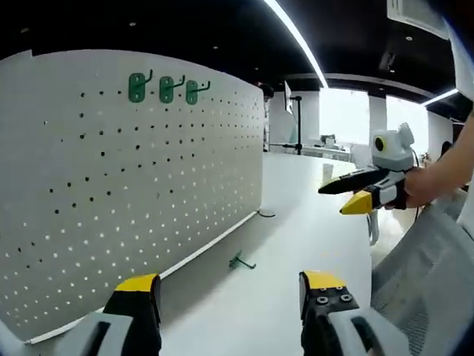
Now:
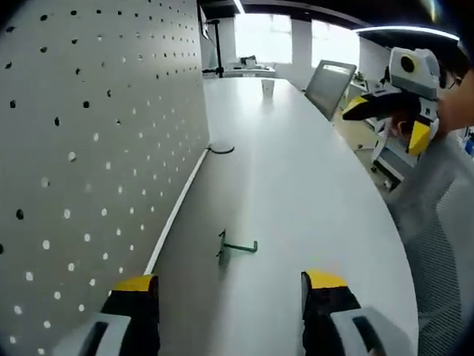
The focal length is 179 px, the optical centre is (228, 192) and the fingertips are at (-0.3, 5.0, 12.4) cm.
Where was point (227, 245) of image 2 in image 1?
[239, 260]
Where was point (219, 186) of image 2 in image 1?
[251, 234]
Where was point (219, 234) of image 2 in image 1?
[236, 253]
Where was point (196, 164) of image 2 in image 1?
[242, 220]
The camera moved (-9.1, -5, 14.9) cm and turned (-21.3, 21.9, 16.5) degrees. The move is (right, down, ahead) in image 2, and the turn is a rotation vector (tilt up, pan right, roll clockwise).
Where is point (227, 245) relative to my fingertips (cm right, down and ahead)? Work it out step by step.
Same point in image 1: (239, 260)
Lens distortion: small
Corrected for the turn = (239, 260) rotated by (21.3, -21.9, -16.5) degrees = (180, 196)
Parallax in y = 196 - 245 = -49 px
Pixels from centre = 196 - 192 = 4 px
Depth = (focal length · move down - pixels from centre · move ahead) / parallax = (179 · (-5) - 4 · 14.9) / (-49) = (-895 - 59.6) / (-49) = -954.6 / (-49) = 19.5 cm
Right of the camera = (x - centre x) · depth / focal length = (227 - 228) · 19.5 / 179 = -0.1 cm
Down from the camera = (y - centre y) · depth / focal length = (245 - 192) · 19.5 / 179 = 5.8 cm
From the fingertips = (right, down, depth) - fingertips = (-0.1, 5.8, 19.5) - (-0.3, 5.0, 12.4) = (0.2, 0.8, 7.1) cm
Between the fingers? no
